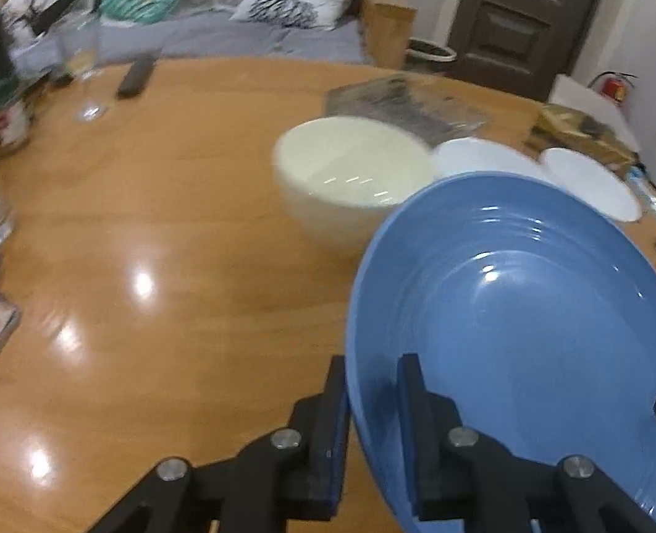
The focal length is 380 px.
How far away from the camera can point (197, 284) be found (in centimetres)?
25.4

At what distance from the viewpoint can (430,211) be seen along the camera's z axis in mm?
156

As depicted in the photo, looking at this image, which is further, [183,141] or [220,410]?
[183,141]

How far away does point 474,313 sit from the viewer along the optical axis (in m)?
0.156

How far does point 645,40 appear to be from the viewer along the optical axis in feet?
3.992

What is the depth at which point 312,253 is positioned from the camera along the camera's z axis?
0.931 ft

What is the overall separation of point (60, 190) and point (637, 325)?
482 mm

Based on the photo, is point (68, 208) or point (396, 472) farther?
point (68, 208)

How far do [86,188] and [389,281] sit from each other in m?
0.323

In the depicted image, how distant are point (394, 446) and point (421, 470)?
1.73 inches

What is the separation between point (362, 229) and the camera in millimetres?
242

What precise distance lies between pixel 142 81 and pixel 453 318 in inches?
21.48

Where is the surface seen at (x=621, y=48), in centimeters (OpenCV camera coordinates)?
(162.9, -128.0, 140.8)

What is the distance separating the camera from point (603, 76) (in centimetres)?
150.9

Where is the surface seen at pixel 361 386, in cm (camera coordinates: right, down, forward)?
(0.9, 3.5, 10.6)

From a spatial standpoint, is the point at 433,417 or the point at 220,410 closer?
the point at 433,417

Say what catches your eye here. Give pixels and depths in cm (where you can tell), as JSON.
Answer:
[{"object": "round wooden table", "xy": [162, 251], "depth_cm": 27.1}, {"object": "large blue plate", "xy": [527, 319], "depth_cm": 15.8}, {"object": "cream bowl", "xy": [351, 177], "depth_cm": 31.5}, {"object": "wine glass", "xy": [85, 84]}, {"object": "remote", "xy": [138, 75], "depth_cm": 47.7}]

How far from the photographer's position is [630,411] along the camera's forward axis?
13.3 cm
